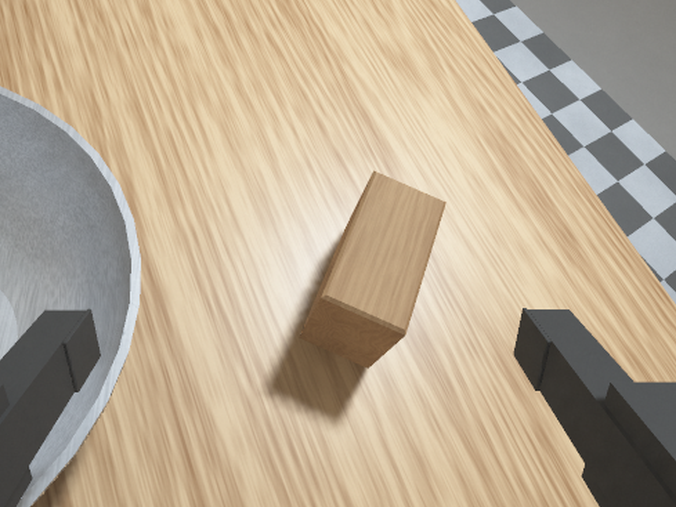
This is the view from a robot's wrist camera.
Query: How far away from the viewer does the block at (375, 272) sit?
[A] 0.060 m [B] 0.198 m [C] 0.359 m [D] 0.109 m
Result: B
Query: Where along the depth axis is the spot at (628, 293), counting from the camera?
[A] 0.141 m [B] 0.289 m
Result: B
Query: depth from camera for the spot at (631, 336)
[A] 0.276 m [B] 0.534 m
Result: A
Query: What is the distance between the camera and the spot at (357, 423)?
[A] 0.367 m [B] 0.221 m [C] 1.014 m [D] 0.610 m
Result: B
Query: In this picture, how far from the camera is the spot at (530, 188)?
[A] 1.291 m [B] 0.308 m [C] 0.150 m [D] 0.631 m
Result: B
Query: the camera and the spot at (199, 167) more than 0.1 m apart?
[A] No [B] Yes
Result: B
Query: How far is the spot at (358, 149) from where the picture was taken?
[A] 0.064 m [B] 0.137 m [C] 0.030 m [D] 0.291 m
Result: D
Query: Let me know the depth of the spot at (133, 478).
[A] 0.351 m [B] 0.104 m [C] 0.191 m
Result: C
